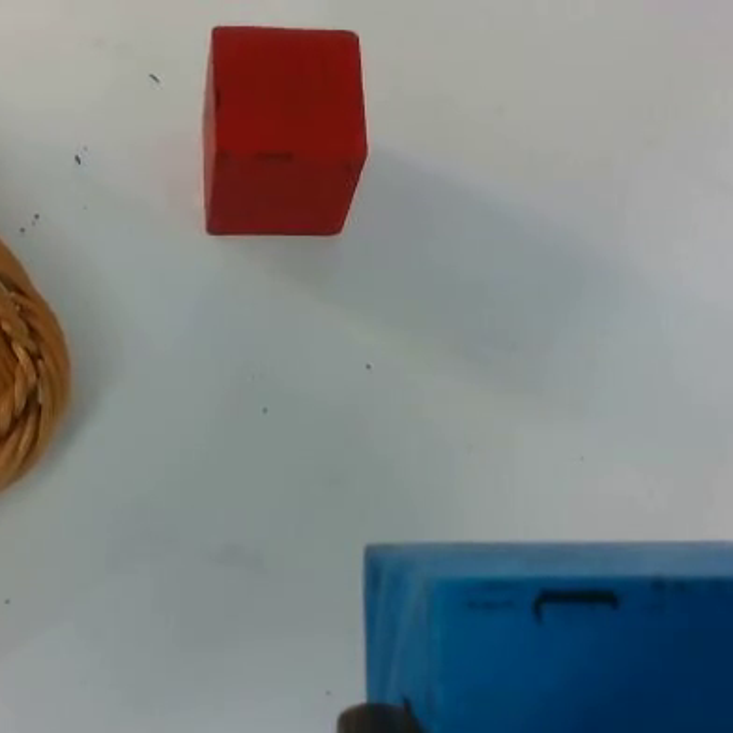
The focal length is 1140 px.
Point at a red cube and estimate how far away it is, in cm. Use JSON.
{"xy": [281, 128], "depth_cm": 36.2}
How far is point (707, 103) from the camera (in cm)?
44.3
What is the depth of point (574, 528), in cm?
37.7
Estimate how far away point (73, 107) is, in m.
0.417
